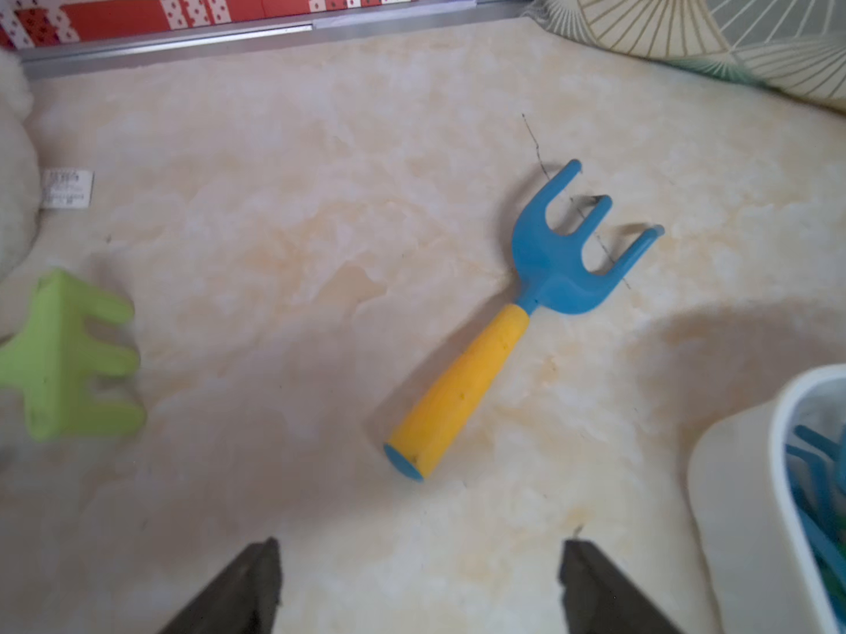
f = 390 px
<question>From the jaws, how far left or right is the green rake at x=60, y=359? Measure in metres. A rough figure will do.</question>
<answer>Probably 0.16 metres to the left.</answer>
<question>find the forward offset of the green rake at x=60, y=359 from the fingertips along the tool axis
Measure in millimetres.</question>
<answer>Still 87 millimetres.</answer>
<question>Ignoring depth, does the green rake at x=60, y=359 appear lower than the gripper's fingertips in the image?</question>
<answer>No.</answer>
